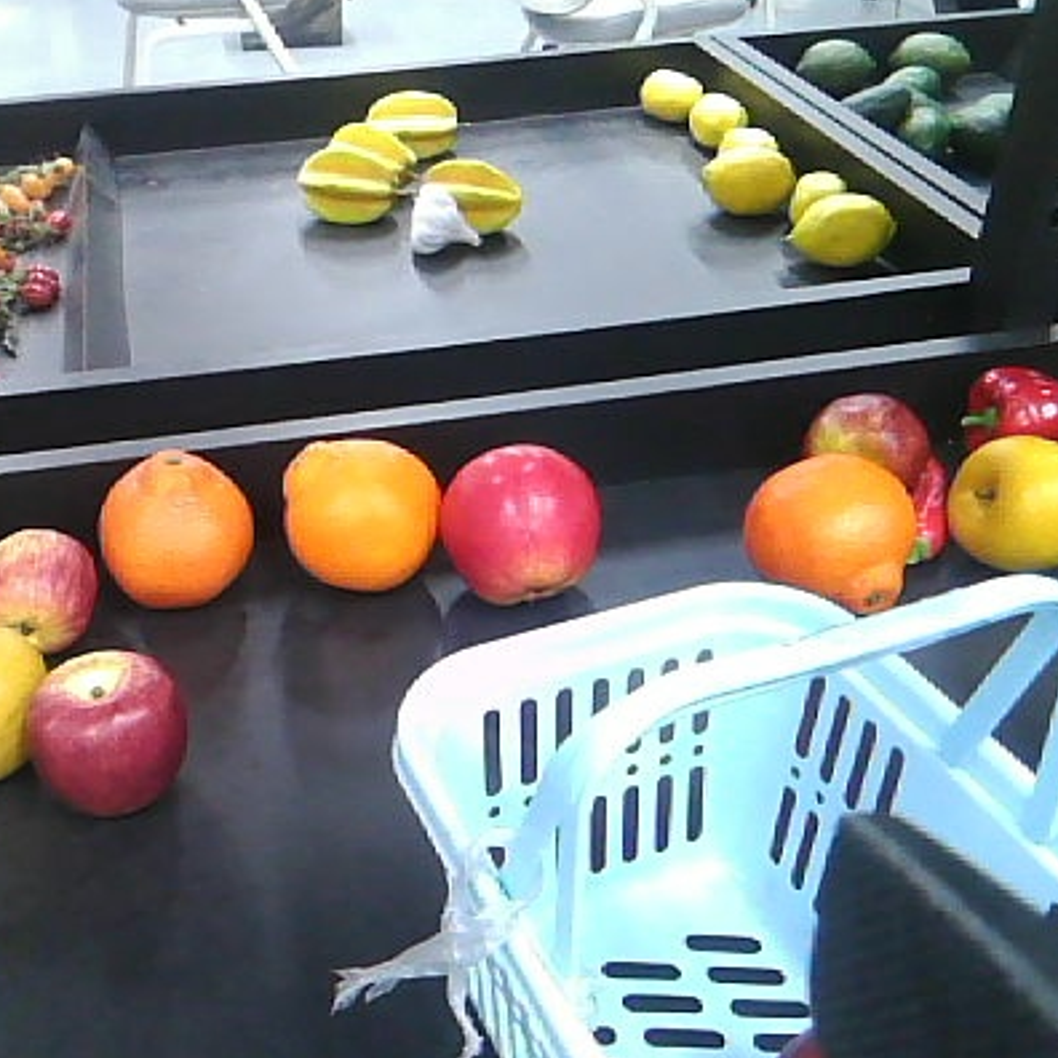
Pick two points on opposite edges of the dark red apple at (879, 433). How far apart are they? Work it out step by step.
True size ~ 7.3 cm
Edge pixels: (817, 414), (931, 450)
Size in the image = sqrt((931 - 817)**2 + (450 - 414)**2) = 120 px
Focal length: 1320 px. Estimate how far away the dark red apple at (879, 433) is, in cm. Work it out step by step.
Depth = focal length * true size / size in the image = 1320 * 7.3 / 120 = 80.3 cm
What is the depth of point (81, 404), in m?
0.903
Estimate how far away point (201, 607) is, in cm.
80.7
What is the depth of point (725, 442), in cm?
90.1
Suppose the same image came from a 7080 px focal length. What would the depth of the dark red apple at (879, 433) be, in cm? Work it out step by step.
Depth = focal length * true size / size in the image = 7080 * 7.3 / 120 = 430.7 cm
